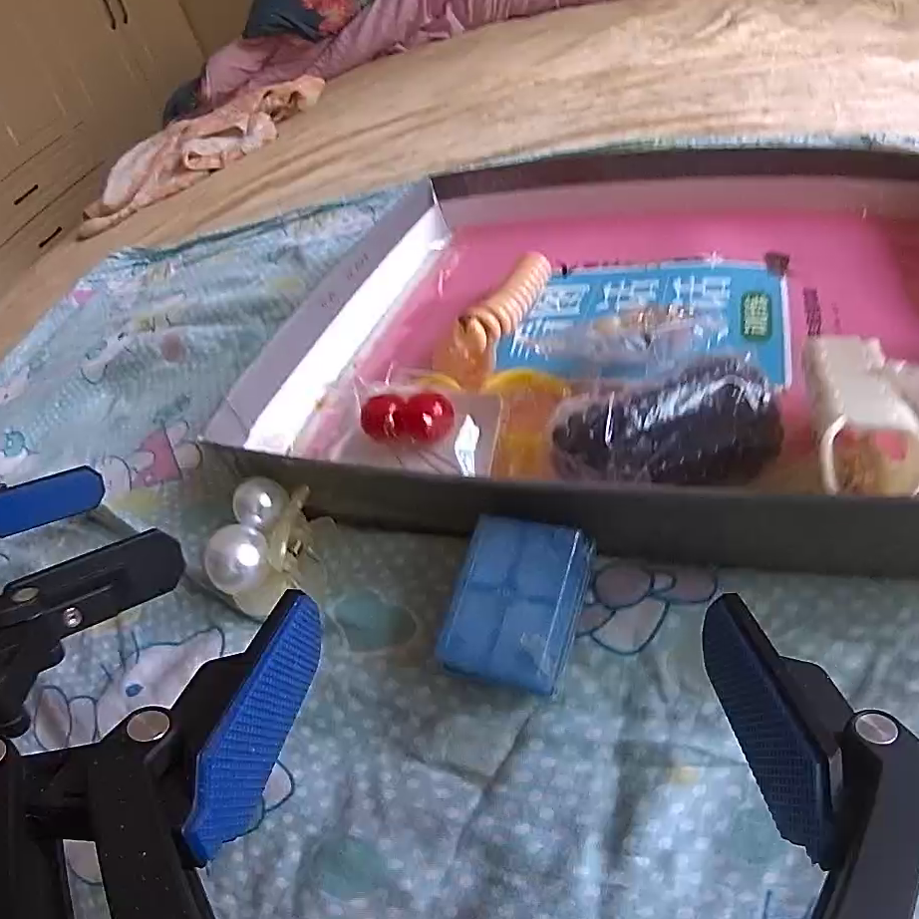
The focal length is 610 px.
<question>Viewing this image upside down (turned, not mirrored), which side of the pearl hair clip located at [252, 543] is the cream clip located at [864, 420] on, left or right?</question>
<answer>Left.</answer>
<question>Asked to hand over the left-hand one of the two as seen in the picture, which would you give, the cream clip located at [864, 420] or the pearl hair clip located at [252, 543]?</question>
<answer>The pearl hair clip.</answer>
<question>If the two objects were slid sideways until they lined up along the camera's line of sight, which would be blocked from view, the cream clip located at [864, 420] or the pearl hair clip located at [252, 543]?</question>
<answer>The pearl hair clip.</answer>
